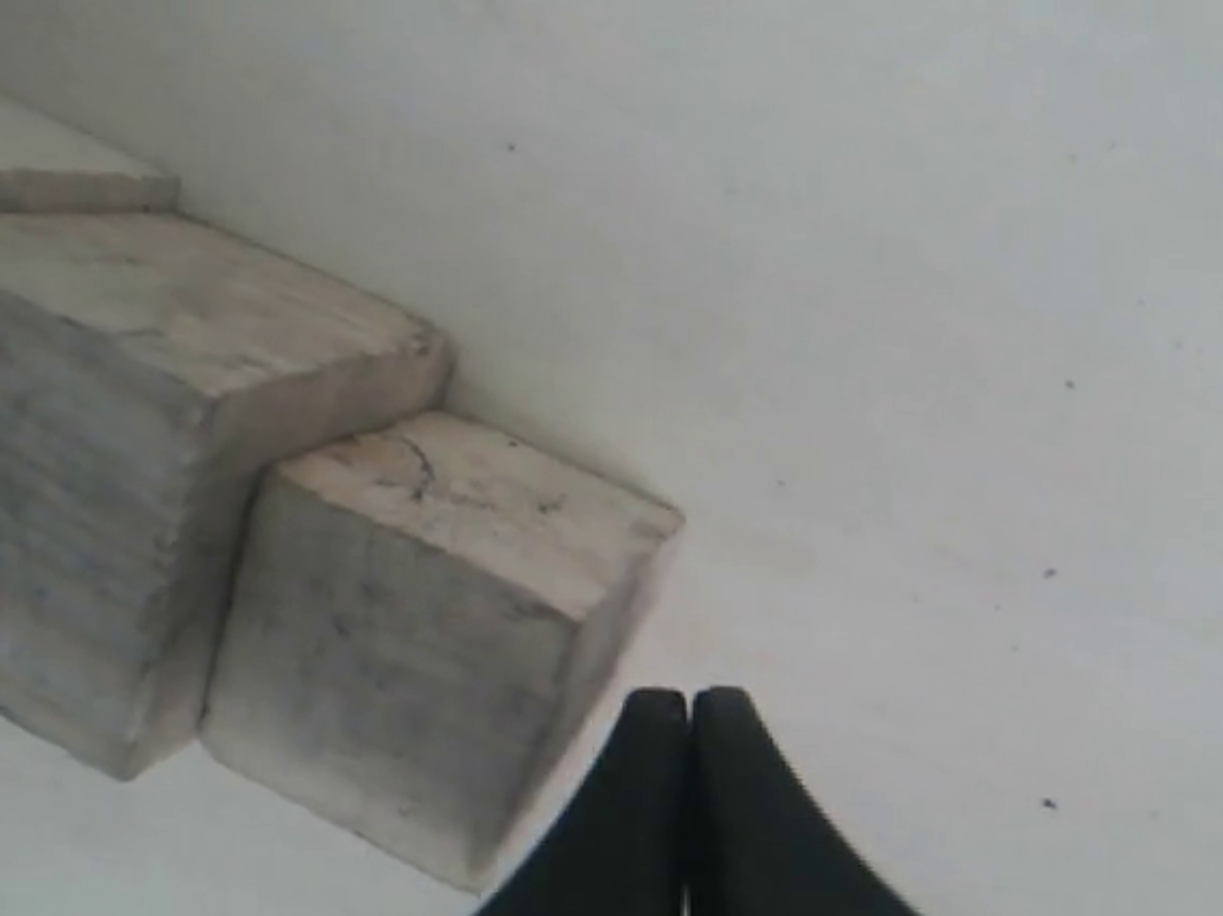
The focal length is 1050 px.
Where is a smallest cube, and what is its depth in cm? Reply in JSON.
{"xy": [419, 638], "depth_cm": 11.1}
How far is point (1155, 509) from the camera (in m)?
0.121
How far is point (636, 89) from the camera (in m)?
0.127
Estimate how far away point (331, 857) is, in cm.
17.5
